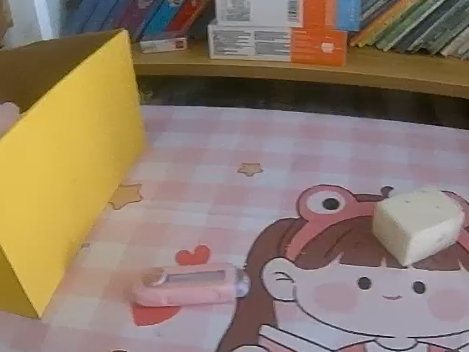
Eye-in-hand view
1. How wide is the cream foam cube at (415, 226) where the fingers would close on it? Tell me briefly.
Somewhere near 6.1 centimetres.
